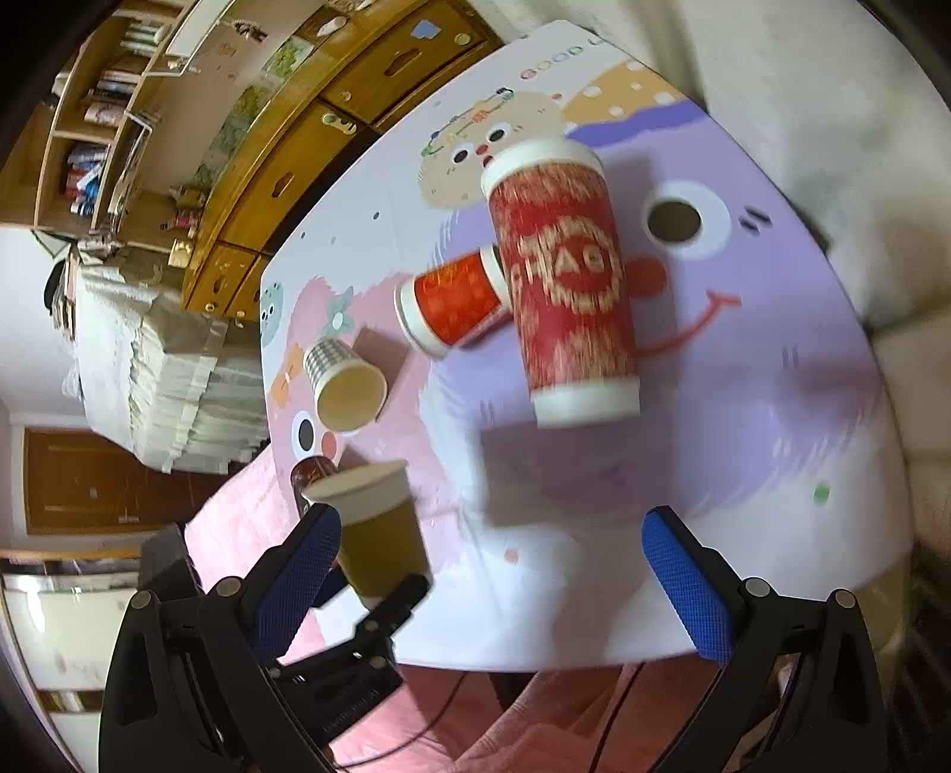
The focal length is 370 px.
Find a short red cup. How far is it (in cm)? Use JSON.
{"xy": [452, 304], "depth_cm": 24.9}
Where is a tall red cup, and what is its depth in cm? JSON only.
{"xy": [565, 298], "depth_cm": 18.8}
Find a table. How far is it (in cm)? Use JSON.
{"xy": [773, 476], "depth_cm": 18.2}
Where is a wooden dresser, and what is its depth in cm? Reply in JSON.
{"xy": [286, 167], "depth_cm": 65.0}
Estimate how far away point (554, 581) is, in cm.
26.1
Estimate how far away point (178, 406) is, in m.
1.20
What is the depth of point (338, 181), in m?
0.46
